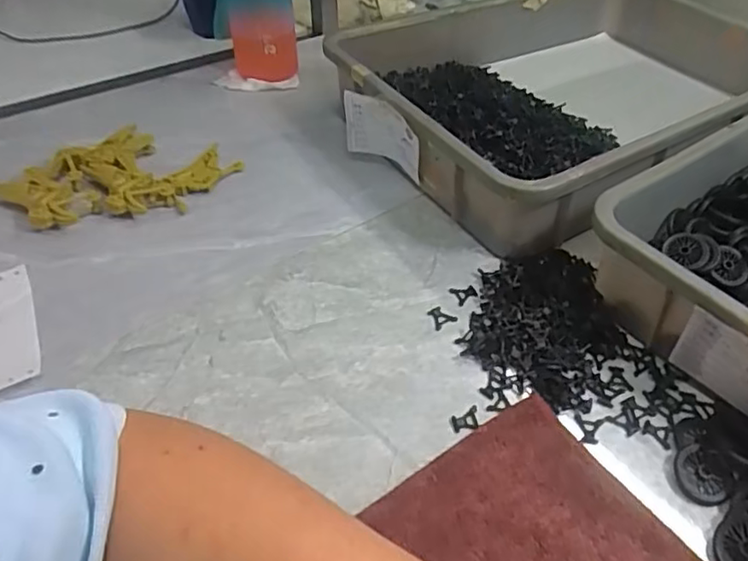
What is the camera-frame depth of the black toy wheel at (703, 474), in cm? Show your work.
Edges: (699, 444), (699, 505)
Physical size across the line of sight ≈ 4.1 cm
Size in the image = 505 − 444 = 61 px
Focal length ≈ 620 px
Depth = focal length × physical size / size in the image = 620 × 4.1 / 61 = 41.7 cm
